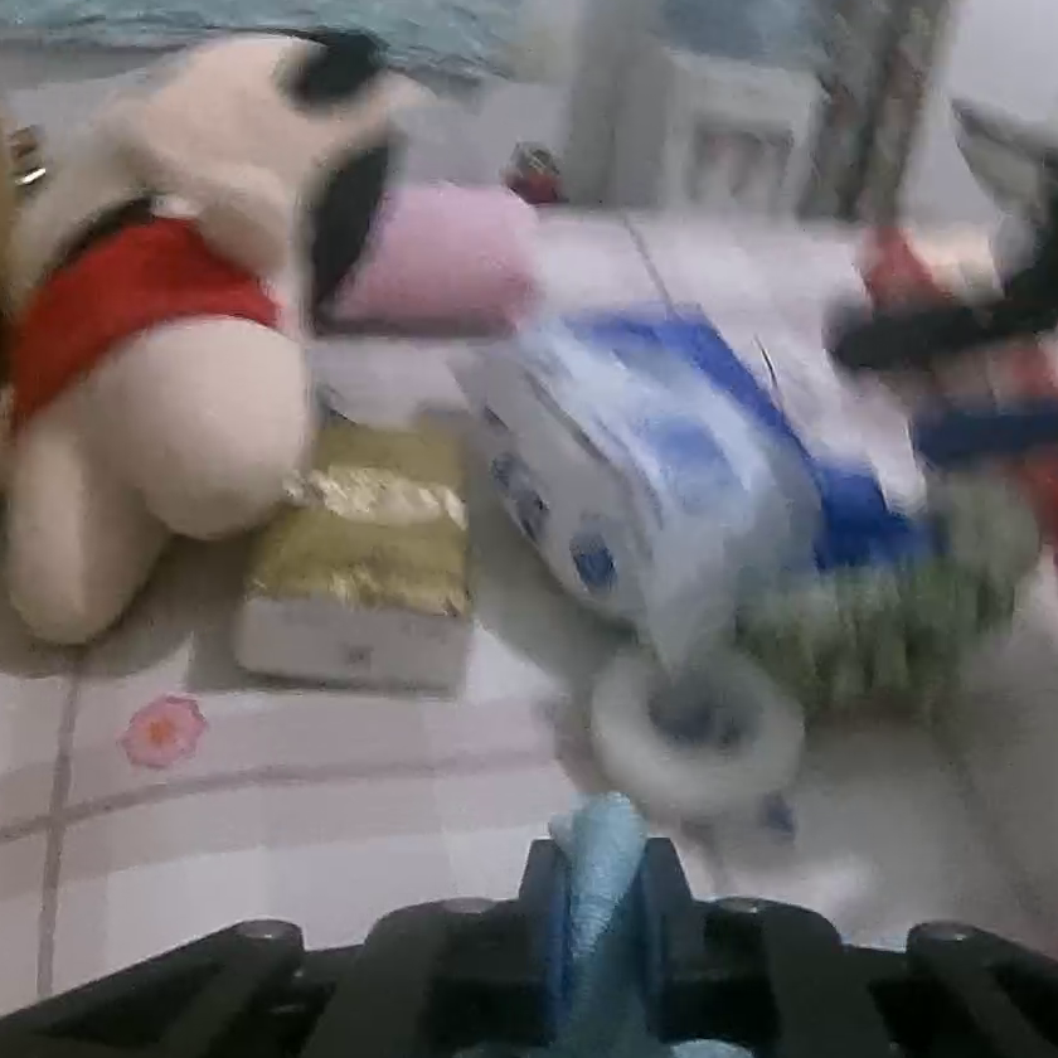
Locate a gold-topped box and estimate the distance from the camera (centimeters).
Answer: (x=364, y=571), 19.4 cm
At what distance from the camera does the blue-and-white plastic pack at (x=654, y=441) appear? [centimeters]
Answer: It's roughly 20.2 cm from the lens.
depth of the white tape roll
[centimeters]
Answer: Depth: 20.9 cm.
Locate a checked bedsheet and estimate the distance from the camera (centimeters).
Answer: (x=289, y=779), 19.0 cm
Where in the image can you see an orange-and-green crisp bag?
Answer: I'd need a view that shows the orange-and-green crisp bag, and this one doesn't.
